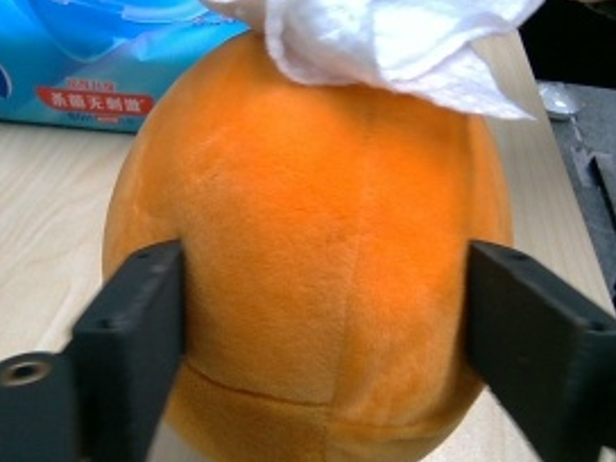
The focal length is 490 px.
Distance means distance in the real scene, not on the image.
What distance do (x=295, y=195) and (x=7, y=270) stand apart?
174 millimetres

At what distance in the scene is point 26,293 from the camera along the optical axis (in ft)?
0.640

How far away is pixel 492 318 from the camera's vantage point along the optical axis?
3.49 inches

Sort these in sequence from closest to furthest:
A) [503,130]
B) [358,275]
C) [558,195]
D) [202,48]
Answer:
[358,275] → [202,48] → [558,195] → [503,130]

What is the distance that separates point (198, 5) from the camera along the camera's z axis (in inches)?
10.29

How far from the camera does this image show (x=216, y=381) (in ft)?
0.291

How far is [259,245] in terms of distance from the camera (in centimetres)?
8.3

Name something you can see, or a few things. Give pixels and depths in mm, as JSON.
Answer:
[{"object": "white tissue", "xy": [390, 28], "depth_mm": 94}, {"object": "blue wipes packet", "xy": [50, 62], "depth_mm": 238}, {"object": "orange plush ball", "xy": [309, 252], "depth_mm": 83}]

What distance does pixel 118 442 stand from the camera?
0.222ft

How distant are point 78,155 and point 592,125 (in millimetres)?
1627

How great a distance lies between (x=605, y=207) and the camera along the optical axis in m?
1.309

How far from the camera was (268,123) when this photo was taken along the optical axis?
3.45 inches

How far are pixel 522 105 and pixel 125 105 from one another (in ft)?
0.818

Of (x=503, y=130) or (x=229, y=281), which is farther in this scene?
(x=503, y=130)

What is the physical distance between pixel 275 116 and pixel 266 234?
0.071ft

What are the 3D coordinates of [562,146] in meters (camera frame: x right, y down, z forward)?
(0.733, -0.245, 1.461)

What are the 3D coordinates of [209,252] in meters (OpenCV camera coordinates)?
(-0.018, 0.004, 0.087)

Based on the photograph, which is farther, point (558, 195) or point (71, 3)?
point (558, 195)
